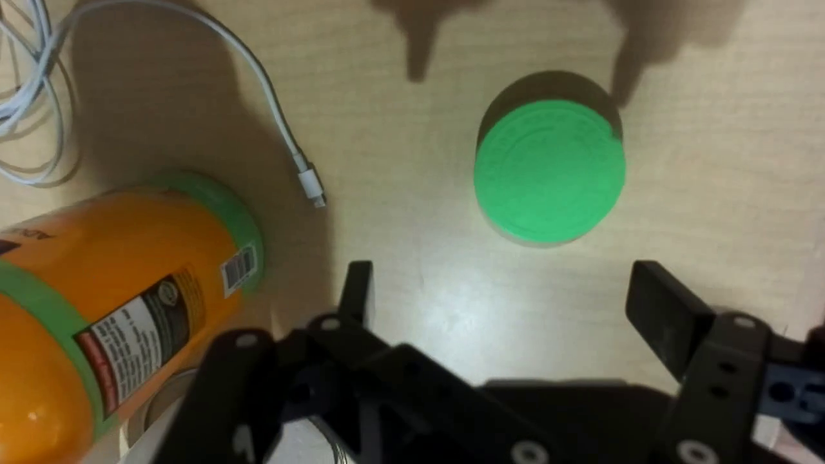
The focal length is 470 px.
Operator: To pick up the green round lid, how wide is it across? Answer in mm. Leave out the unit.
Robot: 69
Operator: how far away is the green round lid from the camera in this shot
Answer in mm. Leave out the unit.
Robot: 222
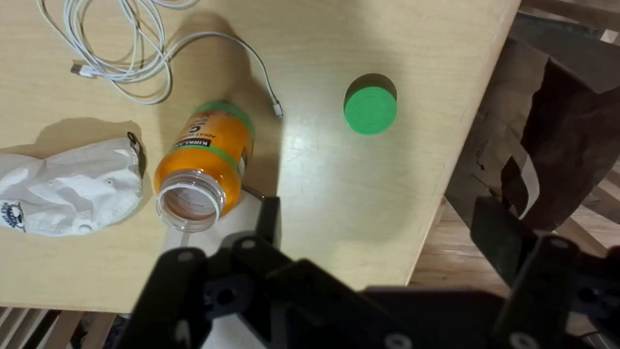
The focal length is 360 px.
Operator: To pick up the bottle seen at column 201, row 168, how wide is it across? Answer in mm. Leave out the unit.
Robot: 86
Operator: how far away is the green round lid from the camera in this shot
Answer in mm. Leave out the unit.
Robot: 465
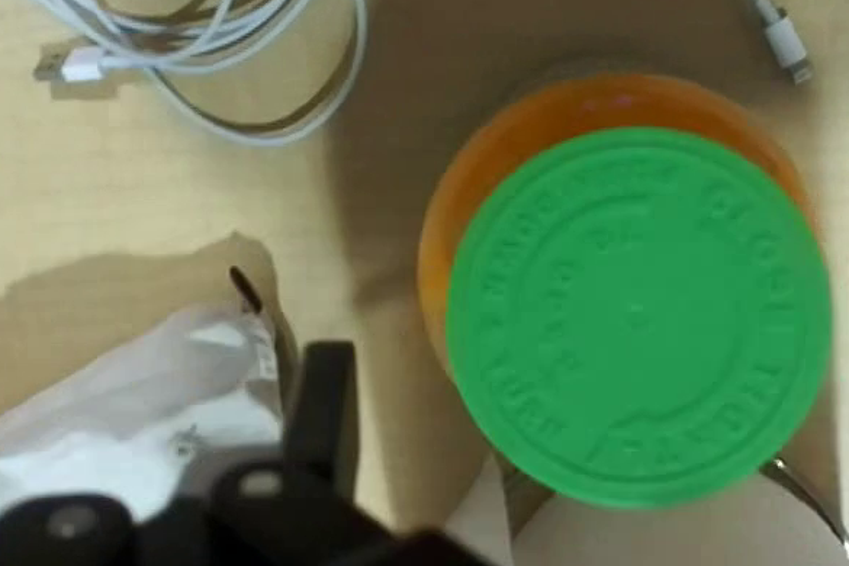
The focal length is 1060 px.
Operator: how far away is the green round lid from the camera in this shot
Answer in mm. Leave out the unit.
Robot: 203
